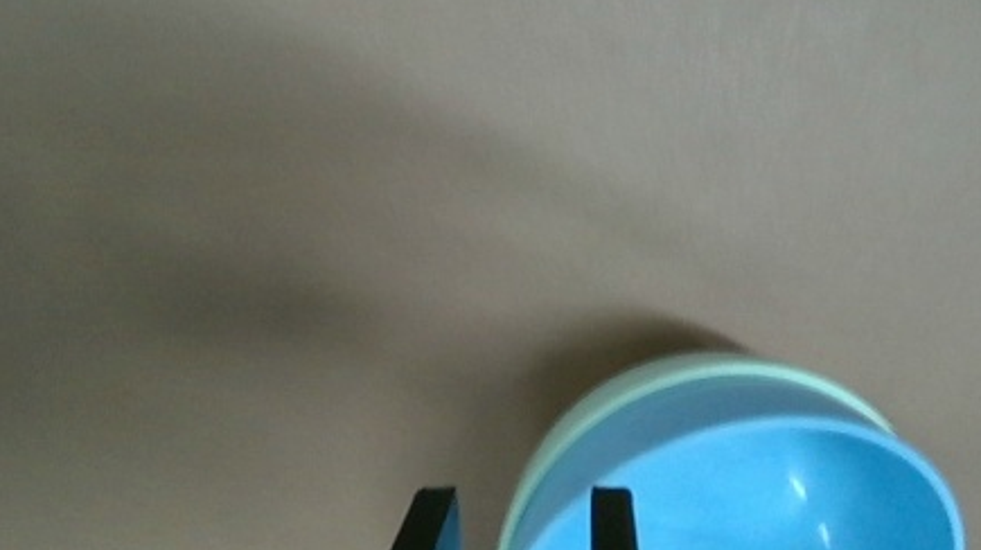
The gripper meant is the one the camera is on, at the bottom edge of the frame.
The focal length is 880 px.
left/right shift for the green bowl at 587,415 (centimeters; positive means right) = 1.2
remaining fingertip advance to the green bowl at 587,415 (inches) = 3.2
